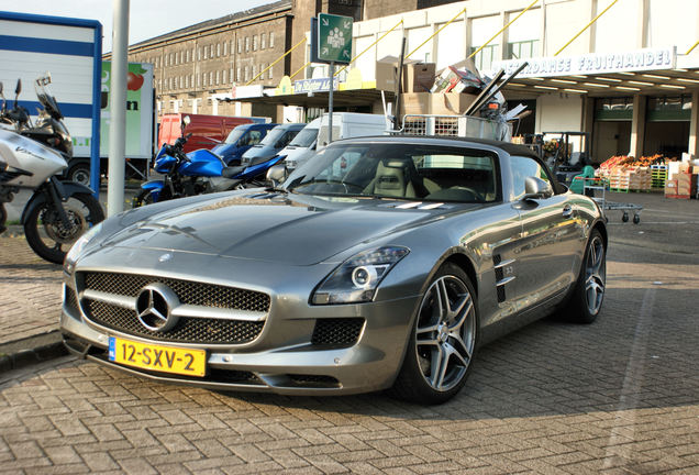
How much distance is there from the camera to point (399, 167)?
5.44m

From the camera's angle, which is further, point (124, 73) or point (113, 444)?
point (124, 73)

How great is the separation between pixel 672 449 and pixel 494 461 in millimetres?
903

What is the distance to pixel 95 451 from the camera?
342 cm

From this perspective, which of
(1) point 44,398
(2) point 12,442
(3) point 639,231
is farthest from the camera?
(3) point 639,231

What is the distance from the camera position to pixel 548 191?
19.7 ft

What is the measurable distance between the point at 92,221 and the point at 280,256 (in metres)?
4.77

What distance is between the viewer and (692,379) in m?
5.00

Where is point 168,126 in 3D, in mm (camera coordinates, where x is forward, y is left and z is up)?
(36406, 8026, 4904)

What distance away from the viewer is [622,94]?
36000 millimetres

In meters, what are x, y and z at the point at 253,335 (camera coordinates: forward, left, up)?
(3.73, 0.44, -0.45)

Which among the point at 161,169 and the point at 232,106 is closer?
the point at 161,169

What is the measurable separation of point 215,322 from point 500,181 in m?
2.43

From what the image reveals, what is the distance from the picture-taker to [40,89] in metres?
8.88

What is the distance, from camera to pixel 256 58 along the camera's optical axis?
7588 cm

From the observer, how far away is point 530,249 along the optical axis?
533 cm

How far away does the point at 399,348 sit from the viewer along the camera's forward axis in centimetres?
386

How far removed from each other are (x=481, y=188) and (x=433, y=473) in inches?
97.5

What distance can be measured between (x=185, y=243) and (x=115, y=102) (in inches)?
146

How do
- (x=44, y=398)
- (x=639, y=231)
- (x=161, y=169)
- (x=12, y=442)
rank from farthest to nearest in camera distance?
(x=639, y=231), (x=161, y=169), (x=44, y=398), (x=12, y=442)

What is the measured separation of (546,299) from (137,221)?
9.16 feet

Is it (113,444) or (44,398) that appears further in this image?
(44,398)

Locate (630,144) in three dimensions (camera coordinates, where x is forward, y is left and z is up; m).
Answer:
(36.88, -12.63, 4.18)
